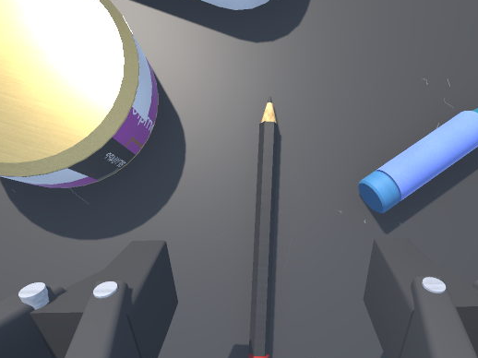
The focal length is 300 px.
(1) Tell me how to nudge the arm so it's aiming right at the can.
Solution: 78 mm left and 47 mm up, then it's aligned.
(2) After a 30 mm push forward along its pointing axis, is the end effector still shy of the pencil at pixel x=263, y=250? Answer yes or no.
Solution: yes
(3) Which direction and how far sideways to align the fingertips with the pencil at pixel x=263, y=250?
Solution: Around 3 mm left.
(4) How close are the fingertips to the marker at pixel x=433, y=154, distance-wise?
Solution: About 101 mm straight-line.
